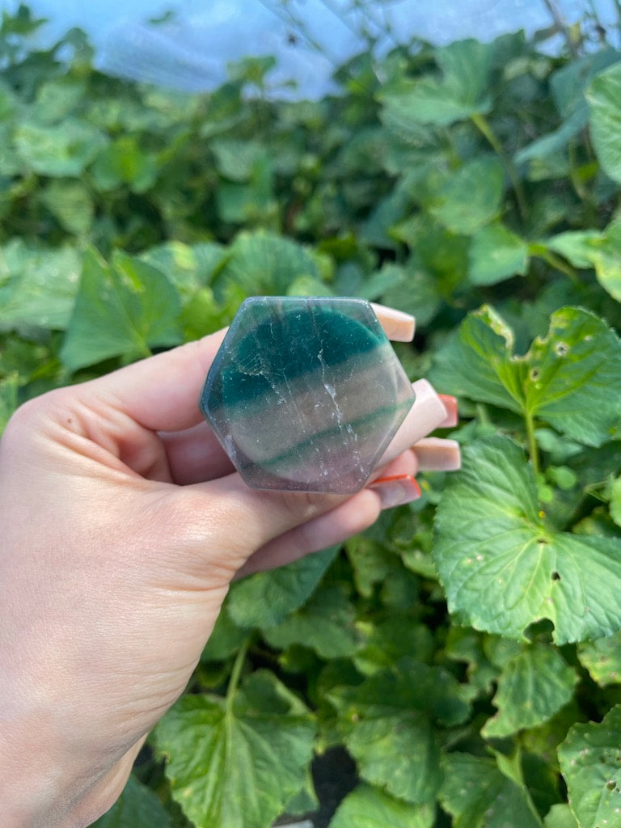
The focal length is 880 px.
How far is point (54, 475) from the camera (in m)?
0.29
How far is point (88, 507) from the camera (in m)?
0.28
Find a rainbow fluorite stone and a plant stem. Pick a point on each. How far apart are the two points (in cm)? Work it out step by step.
Rainbow fluorite stone: pixel (306, 392), depth ≈ 25.8 cm
Plant stem: pixel (505, 161), depth ≈ 46.8 cm
Gap in the image plane ≈ 16.5 cm
Depth gap = 46.8 - 25.8 = 21.0 cm
Total distance = sqrt(gap in the image plane^2 + depth gap^2) = sqrt(16.5^2 + 21.0^2) = 26.7 cm
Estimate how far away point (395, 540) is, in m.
0.37
